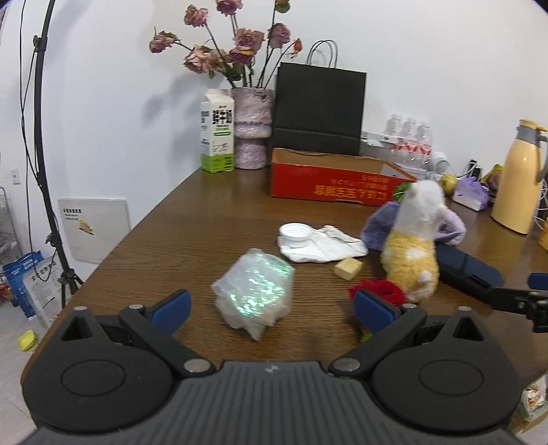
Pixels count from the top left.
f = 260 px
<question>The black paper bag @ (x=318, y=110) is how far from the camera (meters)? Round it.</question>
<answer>Somewhere near 0.66 meters.</answer>
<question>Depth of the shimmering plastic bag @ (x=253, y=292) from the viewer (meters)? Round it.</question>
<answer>The camera is 0.17 meters from the shimmering plastic bag @ (x=253, y=292).</answer>
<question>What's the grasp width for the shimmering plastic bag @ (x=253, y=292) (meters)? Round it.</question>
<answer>Looks like 0.06 meters.</answer>
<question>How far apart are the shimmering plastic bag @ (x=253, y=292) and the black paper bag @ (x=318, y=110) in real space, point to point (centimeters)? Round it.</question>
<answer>63 centimeters</answer>
